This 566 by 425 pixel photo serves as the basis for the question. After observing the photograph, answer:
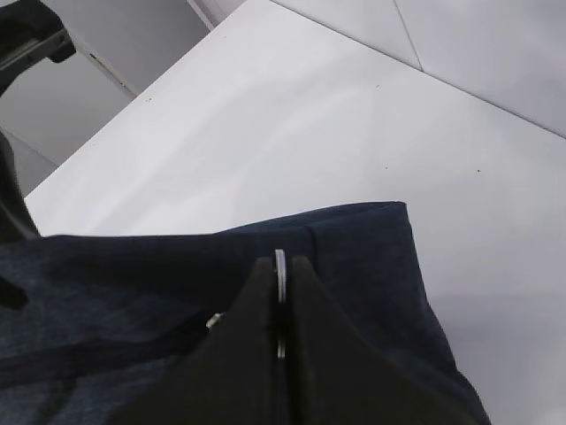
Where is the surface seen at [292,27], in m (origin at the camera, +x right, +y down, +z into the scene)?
(0.011, -0.245, 0.635)

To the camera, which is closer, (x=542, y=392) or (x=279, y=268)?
(x=279, y=268)

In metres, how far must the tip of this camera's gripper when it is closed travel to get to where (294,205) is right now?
0.312

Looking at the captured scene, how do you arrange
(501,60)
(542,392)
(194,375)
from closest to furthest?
(194,375) < (542,392) < (501,60)

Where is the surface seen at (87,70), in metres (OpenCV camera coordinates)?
(-0.484, -0.308, 1.069)

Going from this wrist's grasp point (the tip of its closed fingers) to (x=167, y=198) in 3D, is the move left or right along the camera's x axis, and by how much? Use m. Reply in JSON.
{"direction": "left", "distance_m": 0.148}

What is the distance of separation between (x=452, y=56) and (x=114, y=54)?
941 mm

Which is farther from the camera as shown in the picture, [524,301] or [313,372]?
[524,301]

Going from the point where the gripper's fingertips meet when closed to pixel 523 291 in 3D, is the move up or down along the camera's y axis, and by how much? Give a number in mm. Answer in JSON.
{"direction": "down", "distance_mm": 37}

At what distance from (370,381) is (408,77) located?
0.431m

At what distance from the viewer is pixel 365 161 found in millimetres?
417

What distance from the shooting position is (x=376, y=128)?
43.5 centimetres

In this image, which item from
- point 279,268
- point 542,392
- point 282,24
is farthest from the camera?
point 282,24

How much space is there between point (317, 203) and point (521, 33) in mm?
214

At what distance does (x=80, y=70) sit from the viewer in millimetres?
1062

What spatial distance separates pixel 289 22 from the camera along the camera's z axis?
2.128 feet

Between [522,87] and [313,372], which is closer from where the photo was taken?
[313,372]

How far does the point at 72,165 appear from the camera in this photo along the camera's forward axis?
2.450ft

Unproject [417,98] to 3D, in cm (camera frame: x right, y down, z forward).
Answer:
(13.1, -9.6, 42.9)

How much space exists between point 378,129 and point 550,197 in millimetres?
168

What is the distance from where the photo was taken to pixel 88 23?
3.359ft

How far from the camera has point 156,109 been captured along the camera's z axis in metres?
0.709

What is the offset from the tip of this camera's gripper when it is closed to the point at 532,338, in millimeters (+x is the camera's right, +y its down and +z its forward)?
(153, 62, 147)

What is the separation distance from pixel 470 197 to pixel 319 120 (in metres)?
0.199

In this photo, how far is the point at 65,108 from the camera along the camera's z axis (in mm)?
1102

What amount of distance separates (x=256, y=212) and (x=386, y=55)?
0.230m

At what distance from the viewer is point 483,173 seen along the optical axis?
348 millimetres
